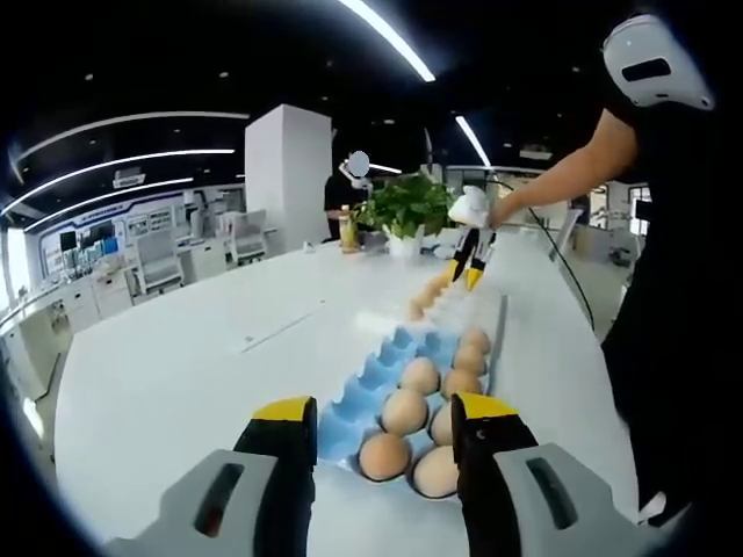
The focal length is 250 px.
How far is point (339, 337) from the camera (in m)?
0.400
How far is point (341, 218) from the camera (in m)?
1.013
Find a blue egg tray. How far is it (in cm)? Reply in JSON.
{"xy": [352, 418], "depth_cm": 21.1}
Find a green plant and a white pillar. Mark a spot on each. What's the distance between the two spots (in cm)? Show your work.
Green plant: at (411, 202), depth: about 81.4 cm
White pillar: at (287, 142), depth: about 264.0 cm
Gap across the image: about 201.3 cm
Depth gap = 264.0 - 81.4 = 182.6 cm
Straight-line distance = sqrt(gap across the image^2 + depth gap^2) = sqrt(201.3^2 + 182.6^2) = 271.8 cm
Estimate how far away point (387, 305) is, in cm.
47.5
